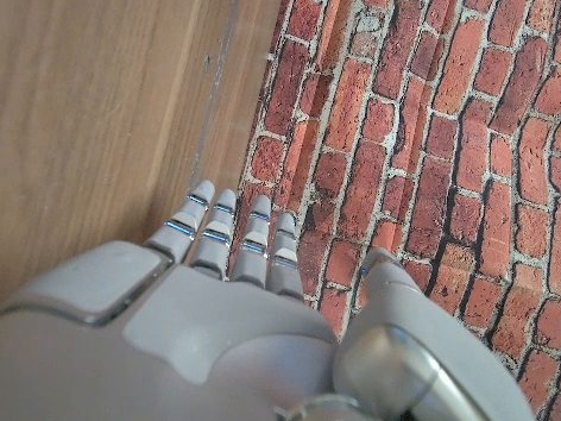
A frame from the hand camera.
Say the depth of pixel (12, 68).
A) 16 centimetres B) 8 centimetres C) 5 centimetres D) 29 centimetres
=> B)
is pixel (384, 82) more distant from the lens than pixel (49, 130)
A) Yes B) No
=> A)
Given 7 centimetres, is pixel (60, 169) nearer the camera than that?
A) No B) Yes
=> A)
